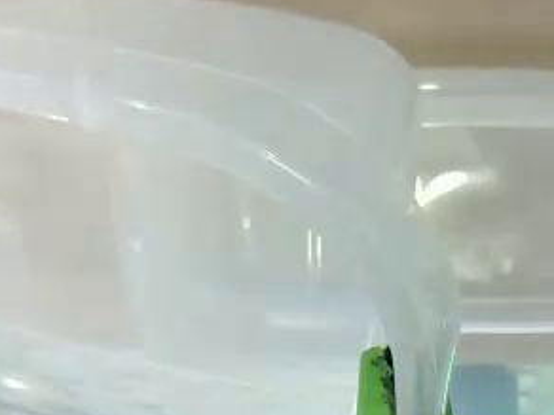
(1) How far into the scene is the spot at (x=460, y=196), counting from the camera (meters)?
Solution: 0.354 meters
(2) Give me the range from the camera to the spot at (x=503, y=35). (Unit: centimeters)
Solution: 30.7 centimeters
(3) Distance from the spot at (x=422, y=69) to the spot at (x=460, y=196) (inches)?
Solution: 2.9 inches
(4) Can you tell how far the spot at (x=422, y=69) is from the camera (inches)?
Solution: 12.7 inches
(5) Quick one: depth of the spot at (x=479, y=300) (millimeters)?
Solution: 386 millimeters
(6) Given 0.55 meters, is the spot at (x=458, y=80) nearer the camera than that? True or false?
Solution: true
